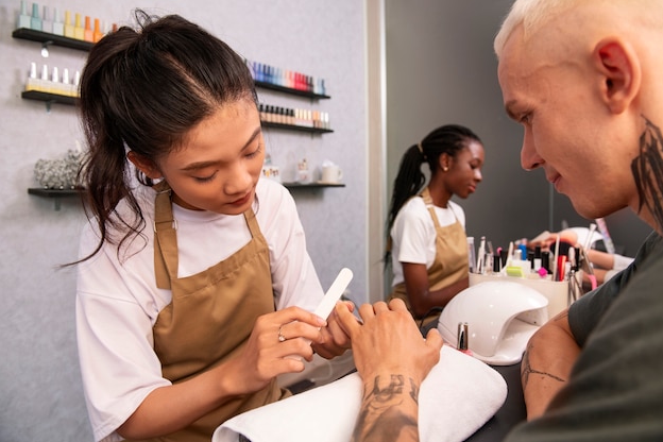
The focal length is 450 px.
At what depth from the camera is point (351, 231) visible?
3.11 m

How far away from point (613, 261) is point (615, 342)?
6.14 feet

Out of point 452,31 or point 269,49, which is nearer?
point 269,49

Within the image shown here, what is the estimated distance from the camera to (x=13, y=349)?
171 centimetres

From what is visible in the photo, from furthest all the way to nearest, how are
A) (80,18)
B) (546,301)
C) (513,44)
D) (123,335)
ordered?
(80,18) > (546,301) > (123,335) > (513,44)

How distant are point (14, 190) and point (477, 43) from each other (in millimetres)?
2915

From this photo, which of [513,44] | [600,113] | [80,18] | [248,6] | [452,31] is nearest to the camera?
[600,113]

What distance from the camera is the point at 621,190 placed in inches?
19.9

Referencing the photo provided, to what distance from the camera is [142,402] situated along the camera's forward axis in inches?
29.6

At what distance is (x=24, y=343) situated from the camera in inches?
68.6

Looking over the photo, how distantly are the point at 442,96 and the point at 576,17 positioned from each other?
2764 millimetres

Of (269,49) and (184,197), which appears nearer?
(184,197)

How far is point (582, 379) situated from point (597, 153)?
280 millimetres

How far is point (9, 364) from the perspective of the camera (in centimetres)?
170

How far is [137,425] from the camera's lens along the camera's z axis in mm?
749

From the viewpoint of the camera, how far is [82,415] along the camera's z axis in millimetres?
1897

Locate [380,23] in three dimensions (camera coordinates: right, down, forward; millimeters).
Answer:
(346, -1380, 3141)

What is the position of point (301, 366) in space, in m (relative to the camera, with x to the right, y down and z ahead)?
(-0.05, 0.24, 0.73)

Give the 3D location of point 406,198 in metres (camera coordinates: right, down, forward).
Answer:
(0.37, -0.11, 2.23)

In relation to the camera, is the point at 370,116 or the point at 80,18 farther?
the point at 370,116

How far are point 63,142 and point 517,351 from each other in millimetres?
1810

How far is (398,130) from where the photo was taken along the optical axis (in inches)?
127

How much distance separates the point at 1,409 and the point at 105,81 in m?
1.55
